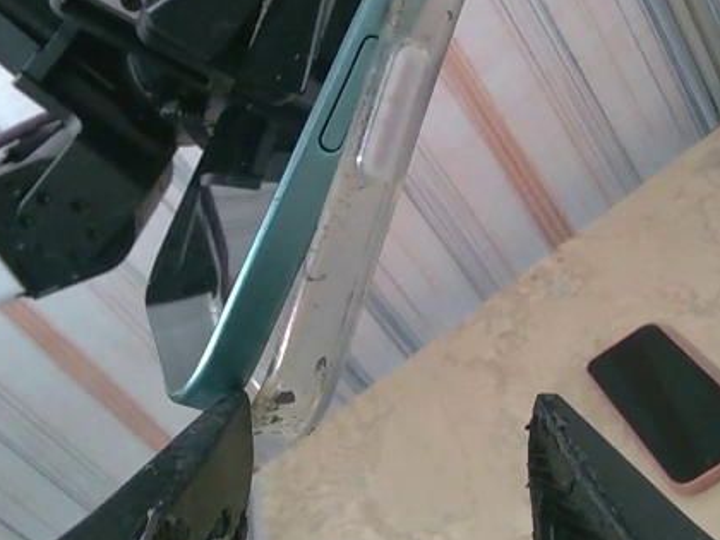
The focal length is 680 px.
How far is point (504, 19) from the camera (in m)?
0.72
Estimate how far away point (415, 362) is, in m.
0.73
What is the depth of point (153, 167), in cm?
27.6
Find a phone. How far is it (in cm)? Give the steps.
Pixel: (695, 429)
Edge pixels: (637, 435), (714, 377)
Apparent size = √((714 - 637)² + (435 - 377)²) = 96 px
Real size ≈ 7.0 cm
Depth = focal length × real size / apparent size = 680 × 7.0 / 96 = 49.6 cm
